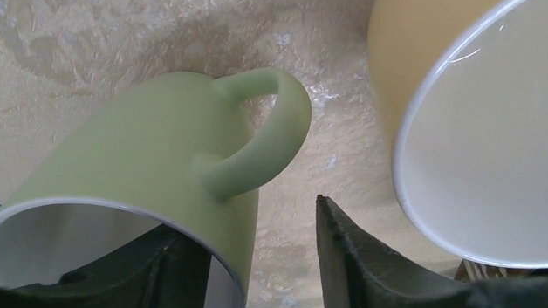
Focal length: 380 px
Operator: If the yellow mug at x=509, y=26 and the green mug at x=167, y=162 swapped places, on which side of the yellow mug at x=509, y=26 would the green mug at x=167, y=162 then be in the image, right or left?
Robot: right
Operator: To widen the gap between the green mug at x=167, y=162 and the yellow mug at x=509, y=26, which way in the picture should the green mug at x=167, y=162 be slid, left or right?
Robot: left
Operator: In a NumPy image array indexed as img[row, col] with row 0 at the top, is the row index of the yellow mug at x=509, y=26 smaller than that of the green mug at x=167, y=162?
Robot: yes
